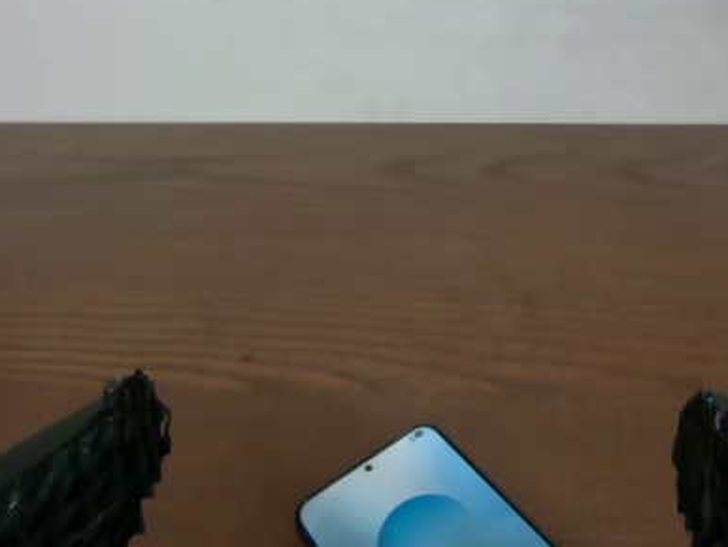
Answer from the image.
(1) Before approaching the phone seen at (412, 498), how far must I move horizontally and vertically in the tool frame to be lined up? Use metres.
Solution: 0.003 left / 0.152 down
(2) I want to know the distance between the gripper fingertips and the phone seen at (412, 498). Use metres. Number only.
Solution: 0.186
